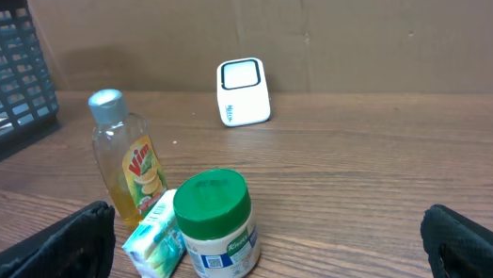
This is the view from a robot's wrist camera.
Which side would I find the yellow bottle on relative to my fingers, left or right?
Left, that's it.
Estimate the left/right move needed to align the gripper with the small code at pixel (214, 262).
Just about 54 mm to the left.
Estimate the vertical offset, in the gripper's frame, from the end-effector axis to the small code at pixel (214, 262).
Move 156 mm down.
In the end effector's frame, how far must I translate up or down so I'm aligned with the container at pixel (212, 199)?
Move the gripper 108 mm down.
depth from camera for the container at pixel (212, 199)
It's about 260 mm away.
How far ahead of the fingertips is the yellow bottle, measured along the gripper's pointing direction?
Something like 177 mm.
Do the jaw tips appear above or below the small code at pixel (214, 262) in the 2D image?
The jaw tips appear above the small code at pixel (214, 262) in the 2D image.
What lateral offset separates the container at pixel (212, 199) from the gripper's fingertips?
57 mm to the left, more or less.
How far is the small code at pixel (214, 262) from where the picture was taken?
258 mm or so.
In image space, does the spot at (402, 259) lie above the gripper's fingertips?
No.
